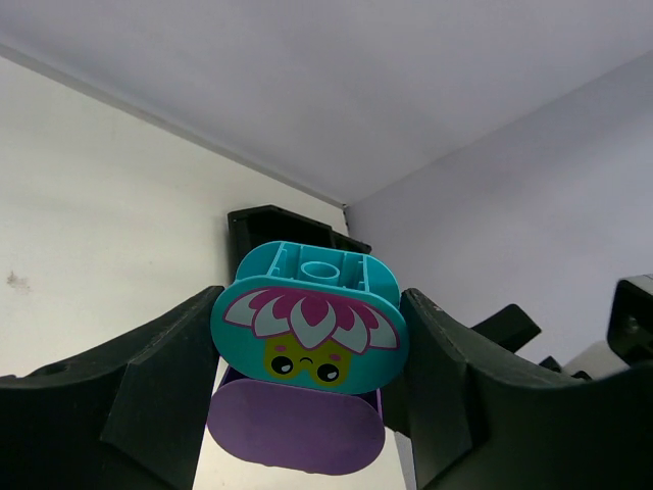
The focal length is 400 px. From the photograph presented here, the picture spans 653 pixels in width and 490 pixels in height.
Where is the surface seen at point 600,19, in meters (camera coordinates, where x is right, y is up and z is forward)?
(0.415, 0.345, 0.589)

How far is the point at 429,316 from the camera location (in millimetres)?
110

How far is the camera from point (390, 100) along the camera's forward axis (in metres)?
0.67

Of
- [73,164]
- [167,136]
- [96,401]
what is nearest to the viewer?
[96,401]

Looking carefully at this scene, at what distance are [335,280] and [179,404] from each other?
58mm

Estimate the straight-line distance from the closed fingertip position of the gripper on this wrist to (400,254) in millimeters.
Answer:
742

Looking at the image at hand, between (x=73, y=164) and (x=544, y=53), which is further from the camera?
(x=544, y=53)

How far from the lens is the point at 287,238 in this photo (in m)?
0.68

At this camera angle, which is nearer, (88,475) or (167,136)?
(88,475)

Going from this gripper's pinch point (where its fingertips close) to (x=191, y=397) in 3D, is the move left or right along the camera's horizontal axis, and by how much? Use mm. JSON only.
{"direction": "left", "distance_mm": 32}

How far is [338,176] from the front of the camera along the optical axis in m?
0.86

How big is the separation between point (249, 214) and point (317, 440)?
477 mm

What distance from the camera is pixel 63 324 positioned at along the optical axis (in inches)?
15.04

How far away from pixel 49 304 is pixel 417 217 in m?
0.68

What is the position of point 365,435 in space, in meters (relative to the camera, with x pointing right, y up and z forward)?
(0.014, -0.059, 0.128)

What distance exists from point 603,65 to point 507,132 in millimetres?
178

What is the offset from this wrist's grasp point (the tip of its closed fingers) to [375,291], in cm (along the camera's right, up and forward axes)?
(2.4, 0.3, -1.2)

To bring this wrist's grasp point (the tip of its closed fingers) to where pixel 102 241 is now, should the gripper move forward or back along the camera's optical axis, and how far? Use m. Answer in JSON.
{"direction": "forward", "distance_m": 0.295}

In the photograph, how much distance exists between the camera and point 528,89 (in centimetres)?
70.2

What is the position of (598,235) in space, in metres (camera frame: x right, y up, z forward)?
(0.460, 0.026, 0.657)

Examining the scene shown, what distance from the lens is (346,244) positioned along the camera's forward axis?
75.7 centimetres

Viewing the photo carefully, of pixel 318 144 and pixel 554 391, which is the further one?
pixel 318 144

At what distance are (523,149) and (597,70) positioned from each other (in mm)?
168

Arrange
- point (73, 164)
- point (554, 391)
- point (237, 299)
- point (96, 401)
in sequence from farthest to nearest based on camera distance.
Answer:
1. point (73, 164)
2. point (237, 299)
3. point (96, 401)
4. point (554, 391)

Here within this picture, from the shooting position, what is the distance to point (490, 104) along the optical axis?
0.72m

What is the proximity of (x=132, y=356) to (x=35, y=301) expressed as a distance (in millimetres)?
368

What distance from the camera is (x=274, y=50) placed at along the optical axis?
1.787 ft
